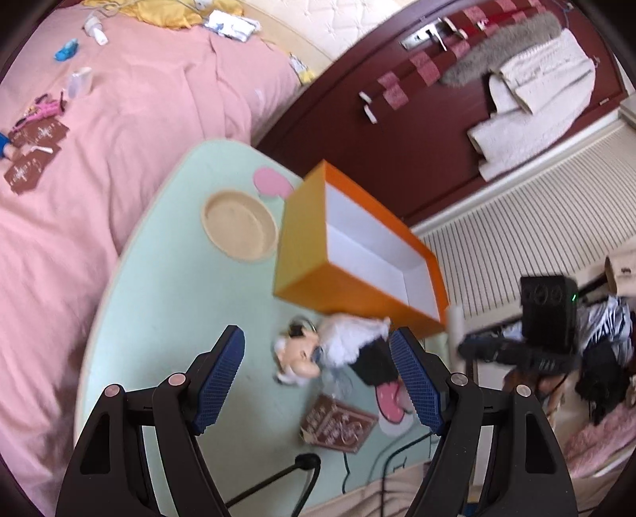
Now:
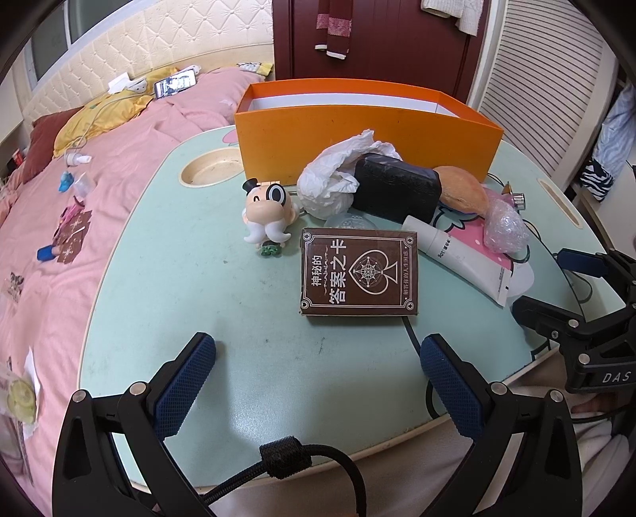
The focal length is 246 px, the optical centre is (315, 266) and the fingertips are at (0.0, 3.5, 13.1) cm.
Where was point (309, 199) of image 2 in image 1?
[332, 363]
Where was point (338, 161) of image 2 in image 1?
[362, 342]
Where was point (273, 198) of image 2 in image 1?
[315, 361]
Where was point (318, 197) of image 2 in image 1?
[337, 364]
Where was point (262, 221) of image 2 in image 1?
[300, 375]
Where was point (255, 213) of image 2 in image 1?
[300, 369]
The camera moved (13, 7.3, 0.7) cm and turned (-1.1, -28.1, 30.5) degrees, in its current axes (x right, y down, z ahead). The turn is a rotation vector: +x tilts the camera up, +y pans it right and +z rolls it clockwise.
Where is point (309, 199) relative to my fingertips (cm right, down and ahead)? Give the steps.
Match in image 1: (332, 363)
Lens distortion: small
Without the rotation = (332, 363) rotated by (1.1, 28.1, -30.5) degrees = (524, 316)
Disparity in x = 524 - 309 = 215 px
Pixels from centre = 524 - 315 = 209 px
Depth = (focal length · move right - pixels from centre · move ahead) / disparity = (246 · 13 - 209 · 0.7) / 215 = (3198 - 146.3) / 215 = 3051.7 / 215 = 14.2 cm
Right of the camera = (x - centre x) · depth / focal length = (309 - 315) · 14.2 / 246 = -0.3 cm
Down from the camera = (y - centre y) · depth / focal length = (199 - 266) · 14.2 / 246 = -3.9 cm
Offset = (right, down, depth) - fingertips = (-0.3, -3.9, 14.2) - (0.0, 3.5, 13.1) = (-0.3, -7.4, 1.1) cm
If I closed now, would that point be between the fingertips? no
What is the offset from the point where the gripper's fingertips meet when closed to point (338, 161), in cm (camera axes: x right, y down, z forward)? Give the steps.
Match in image 1: (362, 342)
Lens distortion: small
Without the rotation = (362, 342) rotated by (1.1, 28.1, -30.5) degrees = (553, 276)
Disparity in x = 553 - 338 = 215 px
Pixels from centre = 553 - 315 = 238 px
Depth = (focal length · move right - pixels from centre · move ahead) / disparity = (246 · 13 - 238 · 0.7) / 215 = (3198 - 166.6) / 215 = 3031.4 / 215 = 14.1 cm
Right of the camera ≈ 1.4 cm
Down from the camera ≈ -6.5 cm
Offset = (right, down, depth) - fingertips = (1.4, -6.5, 14.1) - (0.0, 3.5, 13.1) = (1.4, -10.0, 1.0) cm
If I closed now, would that point be between the fingertips? no
